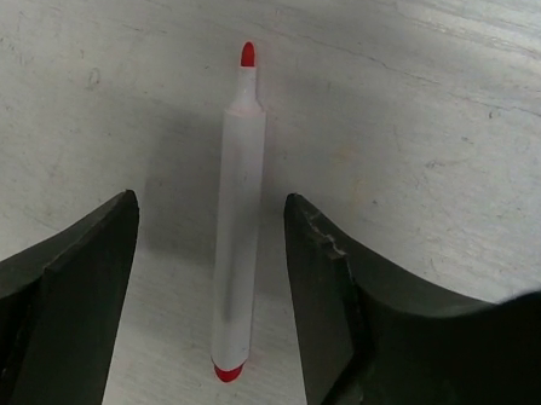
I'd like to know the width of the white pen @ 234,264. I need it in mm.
14 mm
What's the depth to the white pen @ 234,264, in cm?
15.4 cm
